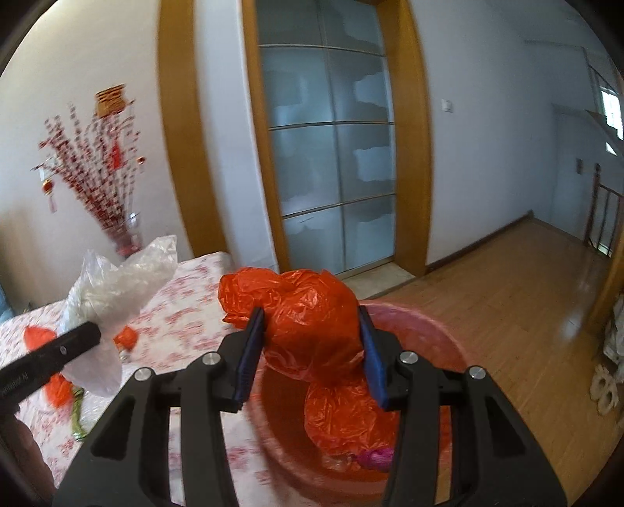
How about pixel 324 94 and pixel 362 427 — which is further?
pixel 324 94

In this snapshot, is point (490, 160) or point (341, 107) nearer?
point (341, 107)

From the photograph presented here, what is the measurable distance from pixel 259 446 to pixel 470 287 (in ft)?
5.751

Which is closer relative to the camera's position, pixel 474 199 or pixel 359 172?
pixel 359 172

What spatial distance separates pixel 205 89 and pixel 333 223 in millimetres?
1094

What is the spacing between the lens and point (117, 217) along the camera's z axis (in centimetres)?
51.5

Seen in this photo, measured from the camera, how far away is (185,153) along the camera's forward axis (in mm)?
772

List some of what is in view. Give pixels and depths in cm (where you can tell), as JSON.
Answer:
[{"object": "round red plastic basket", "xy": [437, 332], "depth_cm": 29.3}, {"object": "scrunched orange plastic bag", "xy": [312, 324], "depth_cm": 10.0}, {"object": "frosted glass door", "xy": [332, 155]}]

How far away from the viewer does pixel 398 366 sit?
7.2 cm

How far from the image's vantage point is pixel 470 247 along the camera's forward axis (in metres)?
1.835

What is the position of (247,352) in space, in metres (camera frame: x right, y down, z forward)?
(-0.024, 0.037, 0.083)

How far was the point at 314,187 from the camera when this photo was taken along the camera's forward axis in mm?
1386

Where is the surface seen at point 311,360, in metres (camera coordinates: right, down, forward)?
(0.000, 0.048, 0.100)

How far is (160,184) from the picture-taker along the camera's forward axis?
0.780m

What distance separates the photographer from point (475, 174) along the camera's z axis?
151.5 centimetres

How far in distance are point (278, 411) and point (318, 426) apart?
18.7cm

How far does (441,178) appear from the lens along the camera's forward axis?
1.373 meters

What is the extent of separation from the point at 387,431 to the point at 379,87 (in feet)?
5.624
